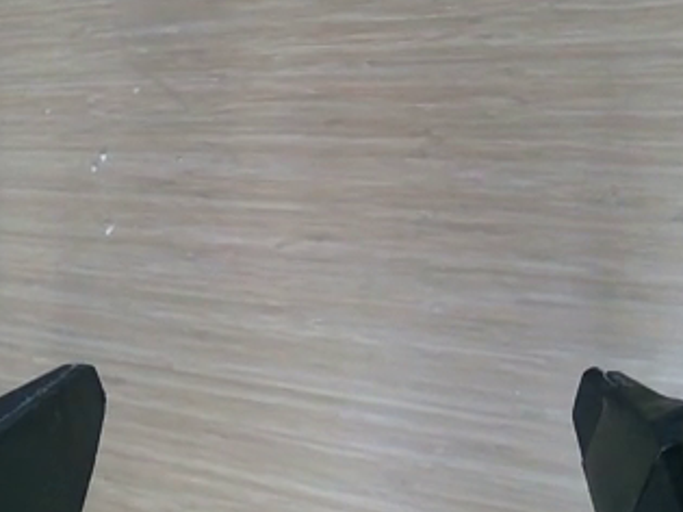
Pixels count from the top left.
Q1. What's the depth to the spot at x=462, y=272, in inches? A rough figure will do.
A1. The spot at x=462, y=272 sits about 18 inches away.

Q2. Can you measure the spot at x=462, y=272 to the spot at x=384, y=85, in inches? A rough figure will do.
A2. Somewhere around 5 inches.

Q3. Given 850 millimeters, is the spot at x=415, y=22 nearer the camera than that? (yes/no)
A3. Yes

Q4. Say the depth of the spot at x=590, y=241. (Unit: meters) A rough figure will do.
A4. Around 0.43 meters.

